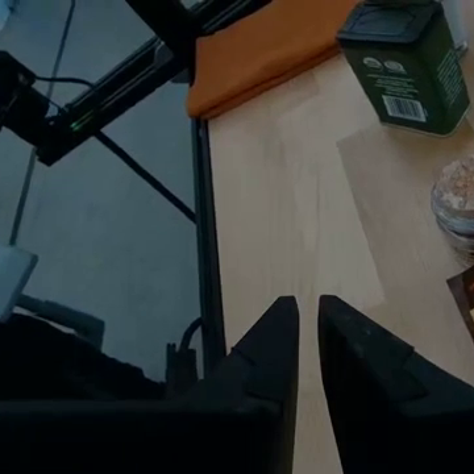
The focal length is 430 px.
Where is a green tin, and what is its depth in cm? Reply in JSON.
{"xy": [407, 59], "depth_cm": 23.2}
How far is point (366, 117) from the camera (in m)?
0.324
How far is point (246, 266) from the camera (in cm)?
32.5
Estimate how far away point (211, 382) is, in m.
0.062
